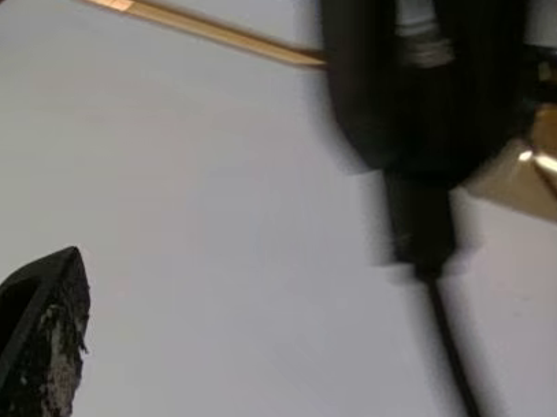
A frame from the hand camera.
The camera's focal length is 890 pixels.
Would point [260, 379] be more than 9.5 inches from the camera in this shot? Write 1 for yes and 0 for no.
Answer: 1
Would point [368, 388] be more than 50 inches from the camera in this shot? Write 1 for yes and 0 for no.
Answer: 0
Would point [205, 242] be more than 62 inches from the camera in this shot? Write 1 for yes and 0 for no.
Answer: 0
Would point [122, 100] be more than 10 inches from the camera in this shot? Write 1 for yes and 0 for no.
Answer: 1
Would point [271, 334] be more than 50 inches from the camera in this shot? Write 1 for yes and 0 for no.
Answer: 0
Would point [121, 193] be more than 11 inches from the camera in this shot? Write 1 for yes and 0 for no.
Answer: 1
